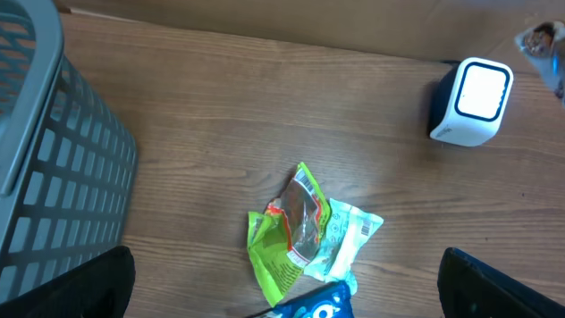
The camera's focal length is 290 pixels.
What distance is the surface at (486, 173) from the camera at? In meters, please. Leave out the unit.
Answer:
0.503
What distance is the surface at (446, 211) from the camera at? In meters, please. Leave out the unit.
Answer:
0.483
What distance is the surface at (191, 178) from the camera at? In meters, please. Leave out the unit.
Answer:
0.477
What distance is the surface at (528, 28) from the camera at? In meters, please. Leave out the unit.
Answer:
0.459
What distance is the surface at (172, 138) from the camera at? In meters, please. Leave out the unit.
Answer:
0.492
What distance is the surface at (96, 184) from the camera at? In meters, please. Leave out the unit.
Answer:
0.339
